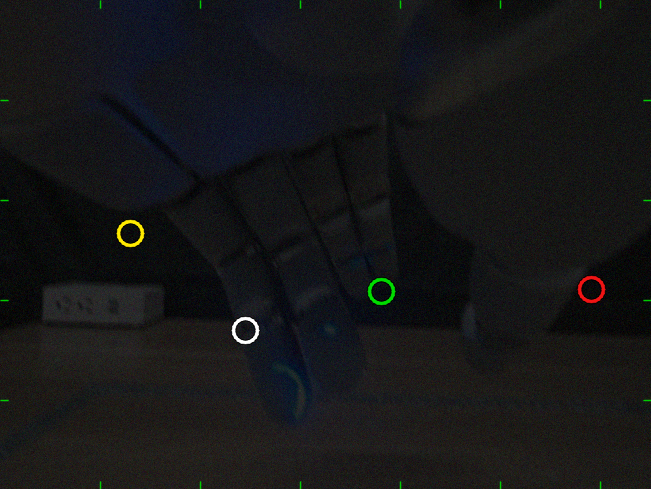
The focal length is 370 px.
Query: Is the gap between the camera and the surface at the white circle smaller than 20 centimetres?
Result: yes
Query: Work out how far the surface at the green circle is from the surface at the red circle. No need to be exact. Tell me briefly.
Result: roughly 32 centimetres
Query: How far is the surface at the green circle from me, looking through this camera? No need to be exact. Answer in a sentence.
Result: It's roughly 56 centimetres from the lens.
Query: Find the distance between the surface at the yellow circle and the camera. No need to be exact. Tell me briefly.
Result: Roughly 55 centimetres from the viewpoint.
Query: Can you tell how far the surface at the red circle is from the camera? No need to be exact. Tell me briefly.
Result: 57 centimetres from the camera.
